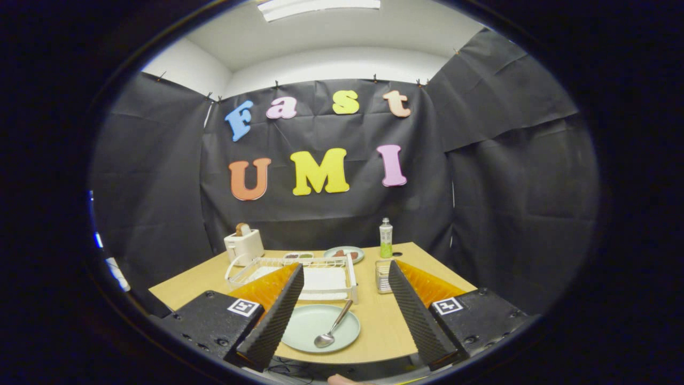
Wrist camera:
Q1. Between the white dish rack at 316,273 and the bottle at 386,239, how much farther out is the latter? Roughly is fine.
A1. 143mm

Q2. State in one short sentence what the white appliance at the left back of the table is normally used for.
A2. It is normally used for toasting bread.

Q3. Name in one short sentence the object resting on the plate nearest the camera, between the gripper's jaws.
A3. It is a metal spoon.

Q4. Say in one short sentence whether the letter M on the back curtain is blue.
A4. No, the letter M is yellow.

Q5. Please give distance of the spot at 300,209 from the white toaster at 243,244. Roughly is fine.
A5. 446mm

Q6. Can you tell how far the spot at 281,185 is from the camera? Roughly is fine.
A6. 1009mm

